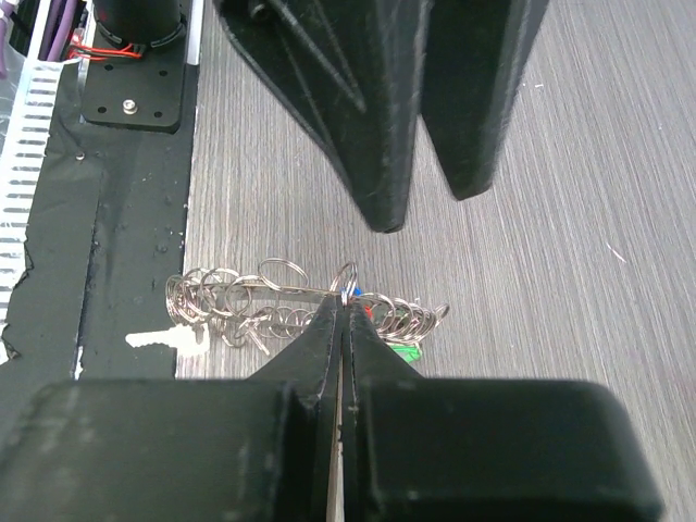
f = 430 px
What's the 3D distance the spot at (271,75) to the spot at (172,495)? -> Just about 11.5 centimetres.
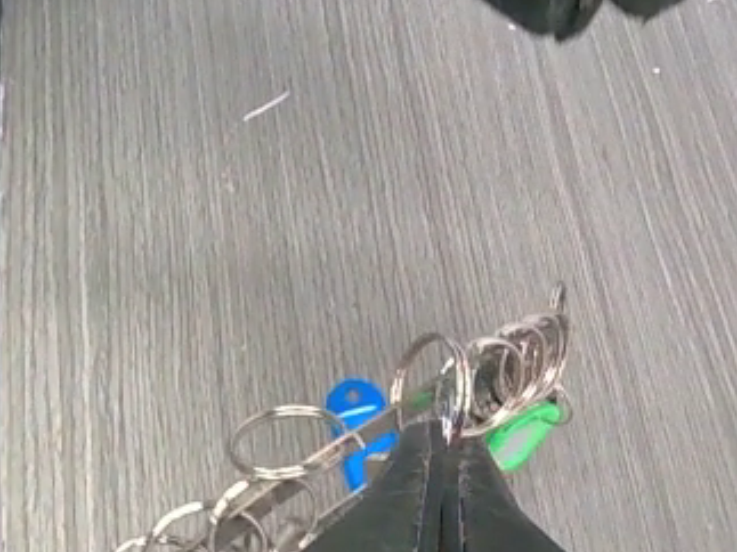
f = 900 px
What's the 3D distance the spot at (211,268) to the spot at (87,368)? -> Just about 5.7 centimetres.
